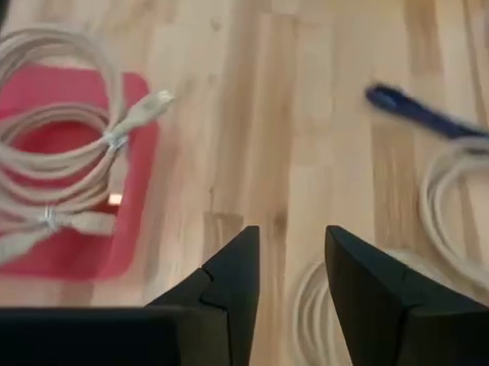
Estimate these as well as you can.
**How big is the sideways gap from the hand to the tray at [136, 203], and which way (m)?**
left 0.136 meters

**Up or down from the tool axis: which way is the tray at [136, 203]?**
down

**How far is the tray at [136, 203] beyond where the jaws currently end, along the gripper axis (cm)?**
19.9 centimeters

